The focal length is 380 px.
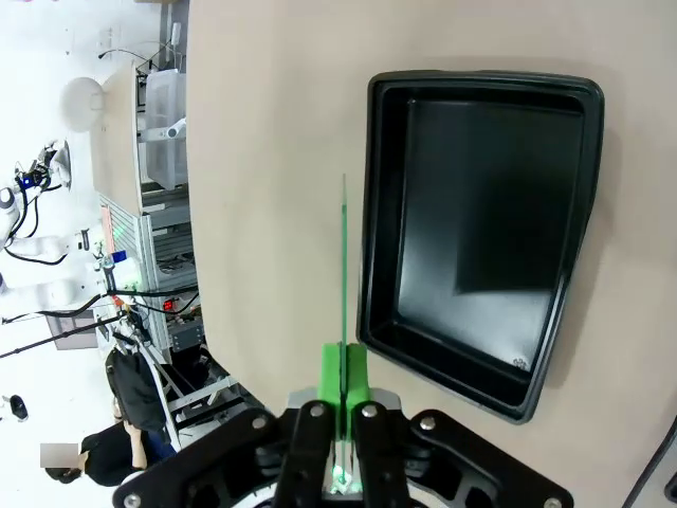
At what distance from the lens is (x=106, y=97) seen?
4.620ft

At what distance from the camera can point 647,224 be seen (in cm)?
14.6

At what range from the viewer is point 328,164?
30.3 cm

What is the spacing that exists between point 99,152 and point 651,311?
2.177 metres

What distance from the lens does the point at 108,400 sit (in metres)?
2.534

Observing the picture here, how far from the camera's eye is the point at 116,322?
2037mm

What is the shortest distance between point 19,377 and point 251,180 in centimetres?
289.2

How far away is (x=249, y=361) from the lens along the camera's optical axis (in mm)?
504

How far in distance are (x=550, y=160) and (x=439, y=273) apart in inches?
4.18

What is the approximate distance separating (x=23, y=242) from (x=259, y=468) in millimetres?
2358

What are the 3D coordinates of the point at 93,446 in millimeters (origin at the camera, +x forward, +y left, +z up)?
(1874, 1567, -1169)

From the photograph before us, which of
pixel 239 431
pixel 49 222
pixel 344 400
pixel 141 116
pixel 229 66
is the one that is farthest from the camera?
pixel 49 222

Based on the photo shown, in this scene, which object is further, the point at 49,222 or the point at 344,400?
the point at 49,222

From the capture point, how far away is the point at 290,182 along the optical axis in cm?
34.4

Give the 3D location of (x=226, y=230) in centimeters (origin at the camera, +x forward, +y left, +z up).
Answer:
(45.8, 13.8, 4.2)

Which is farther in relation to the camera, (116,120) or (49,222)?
(49,222)

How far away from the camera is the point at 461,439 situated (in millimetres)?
93

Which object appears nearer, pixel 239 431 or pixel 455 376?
pixel 239 431

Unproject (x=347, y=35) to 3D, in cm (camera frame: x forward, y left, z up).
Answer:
(25.4, -0.8, 17.5)

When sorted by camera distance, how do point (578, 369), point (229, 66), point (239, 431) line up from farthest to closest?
1. point (229, 66)
2. point (578, 369)
3. point (239, 431)

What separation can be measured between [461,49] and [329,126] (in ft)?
0.419

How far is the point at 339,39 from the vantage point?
0.855 ft

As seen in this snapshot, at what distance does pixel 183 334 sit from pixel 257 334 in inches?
50.34
